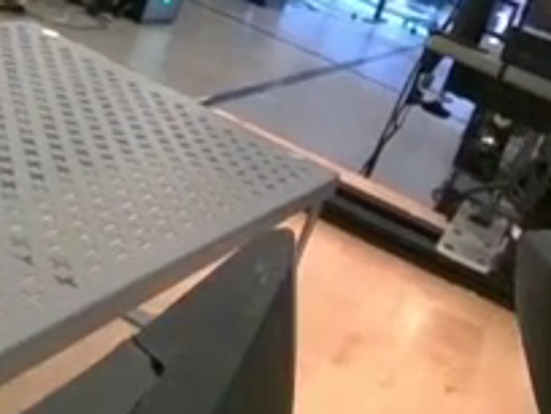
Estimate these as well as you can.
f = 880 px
camera to the point at (506, 93) longer than camera to the point at (212, 285)? (yes/no) Yes
How far is the point at (122, 174) from me, looking through this camera? 14.5 in
I'd like the distance from the camera to the point at (511, 36). 45.8 in
Say the depth of the point at (317, 236). 29.9 in
Judging from the image, how far is the point at (114, 223) from the point at (511, 36)? 37.6 in
For this image, determine the depth of the point at (114, 223). 12.7 in
How far off is the point at (317, 236) from the point at (198, 312)? 26.7 in
For this image, is the point at (198, 312) less than 6 in away from the camera? (yes/no) Yes
